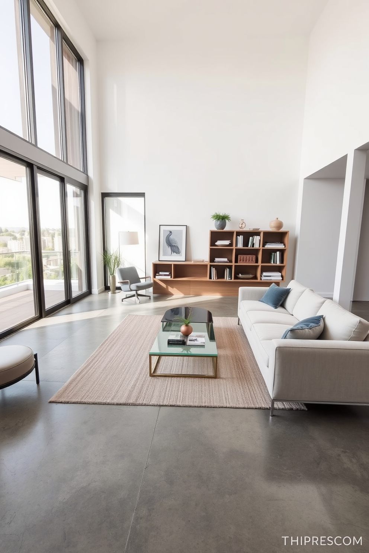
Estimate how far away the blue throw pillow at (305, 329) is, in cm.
262.9
